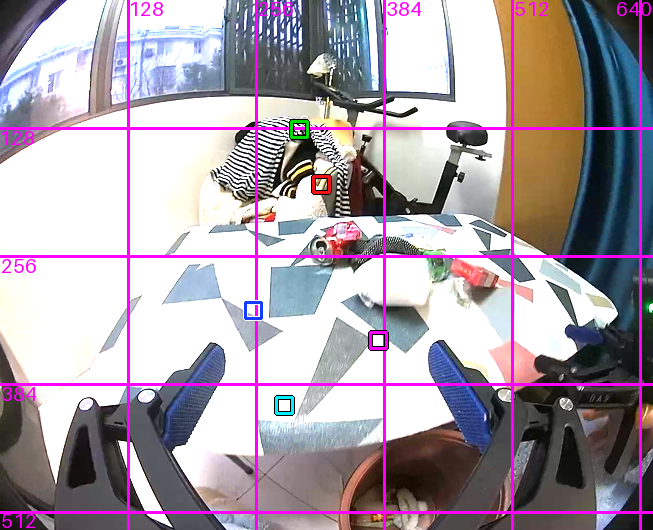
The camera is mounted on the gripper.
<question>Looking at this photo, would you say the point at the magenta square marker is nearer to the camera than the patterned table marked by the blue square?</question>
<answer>Yes.</answer>
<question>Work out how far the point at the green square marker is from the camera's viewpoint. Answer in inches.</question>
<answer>It's 33.7 in away.</answer>
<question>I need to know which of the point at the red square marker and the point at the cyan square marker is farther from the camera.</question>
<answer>The farther one is the point at the red square marker.</answer>
